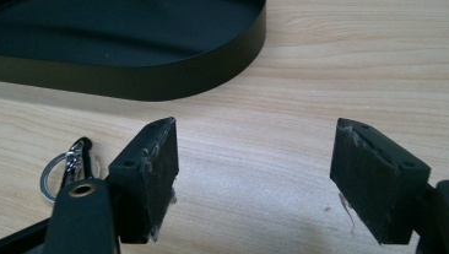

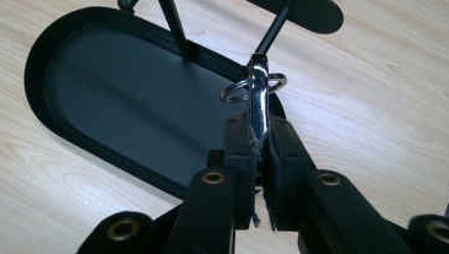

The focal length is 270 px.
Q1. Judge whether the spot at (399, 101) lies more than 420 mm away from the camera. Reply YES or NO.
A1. NO.

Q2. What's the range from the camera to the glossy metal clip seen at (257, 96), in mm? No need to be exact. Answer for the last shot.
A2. It's 87 mm away.

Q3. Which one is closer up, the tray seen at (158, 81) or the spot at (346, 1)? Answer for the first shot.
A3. The tray seen at (158, 81), by the look of it.

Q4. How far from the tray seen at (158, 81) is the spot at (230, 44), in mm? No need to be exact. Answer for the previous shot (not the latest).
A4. Close to 49 mm.

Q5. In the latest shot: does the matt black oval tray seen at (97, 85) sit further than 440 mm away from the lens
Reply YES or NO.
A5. NO.

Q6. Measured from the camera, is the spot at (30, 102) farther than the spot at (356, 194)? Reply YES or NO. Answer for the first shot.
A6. YES.

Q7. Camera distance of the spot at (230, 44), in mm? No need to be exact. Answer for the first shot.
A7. I'd estimate 163 mm.

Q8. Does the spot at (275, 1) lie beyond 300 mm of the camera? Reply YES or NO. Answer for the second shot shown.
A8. NO.

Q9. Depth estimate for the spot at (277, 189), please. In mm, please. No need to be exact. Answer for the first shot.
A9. It's about 132 mm away.

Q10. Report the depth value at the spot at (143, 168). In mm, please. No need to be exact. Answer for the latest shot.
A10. Somewhere near 300 mm.

